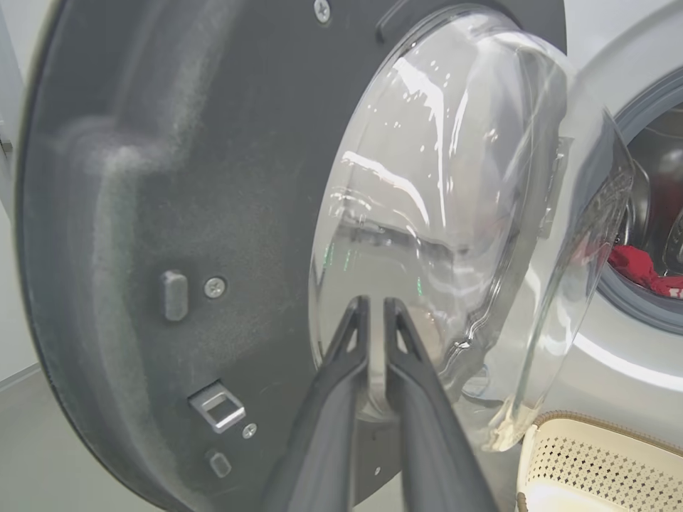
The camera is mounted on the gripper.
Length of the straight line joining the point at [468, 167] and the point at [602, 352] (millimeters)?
~459 millimeters
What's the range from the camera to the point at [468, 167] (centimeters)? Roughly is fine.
The point at [468, 167] sits about 13 centimeters away.
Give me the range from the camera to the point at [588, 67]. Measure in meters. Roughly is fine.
0.32 meters or so.
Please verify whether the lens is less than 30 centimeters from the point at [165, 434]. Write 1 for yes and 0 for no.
1
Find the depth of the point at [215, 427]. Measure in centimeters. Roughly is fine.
Roughly 12 centimeters from the viewpoint.
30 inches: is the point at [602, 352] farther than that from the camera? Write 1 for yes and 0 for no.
0
